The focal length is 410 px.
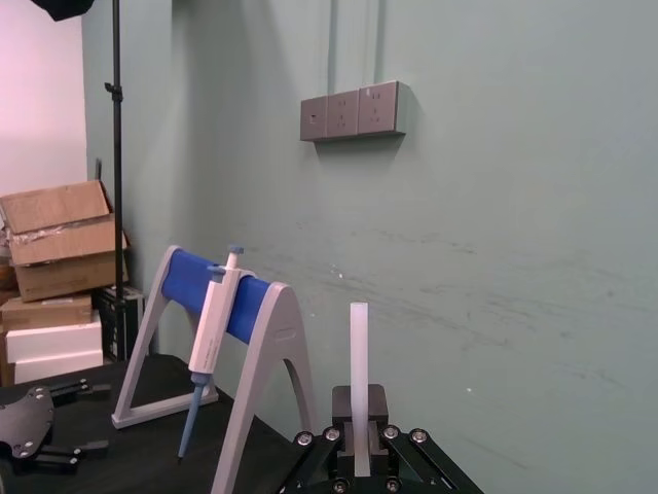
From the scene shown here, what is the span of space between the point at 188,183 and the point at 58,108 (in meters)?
1.435

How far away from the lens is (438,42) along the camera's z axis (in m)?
0.689

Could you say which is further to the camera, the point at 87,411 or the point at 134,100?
the point at 134,100

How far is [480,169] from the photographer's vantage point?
0.647 m

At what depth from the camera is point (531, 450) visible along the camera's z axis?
0.613 m

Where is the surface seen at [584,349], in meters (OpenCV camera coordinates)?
(0.346, 0.132, 0.553)

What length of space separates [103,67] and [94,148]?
0.442 m

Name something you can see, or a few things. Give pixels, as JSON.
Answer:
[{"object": "stirring rod", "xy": [359, 351]}]

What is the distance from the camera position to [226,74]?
117.7 centimetres

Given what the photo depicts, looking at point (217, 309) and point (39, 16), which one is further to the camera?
point (39, 16)

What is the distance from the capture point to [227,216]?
1207 mm

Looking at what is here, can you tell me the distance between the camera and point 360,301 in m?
0.845

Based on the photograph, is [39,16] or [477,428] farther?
[39,16]

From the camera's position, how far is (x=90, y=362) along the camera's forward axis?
1.604 meters

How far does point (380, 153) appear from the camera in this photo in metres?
0.789

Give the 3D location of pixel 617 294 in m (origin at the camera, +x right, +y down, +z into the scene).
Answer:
(0.370, 0.054, 0.523)

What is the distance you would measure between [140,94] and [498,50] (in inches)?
60.04

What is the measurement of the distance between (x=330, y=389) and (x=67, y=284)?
1328 mm
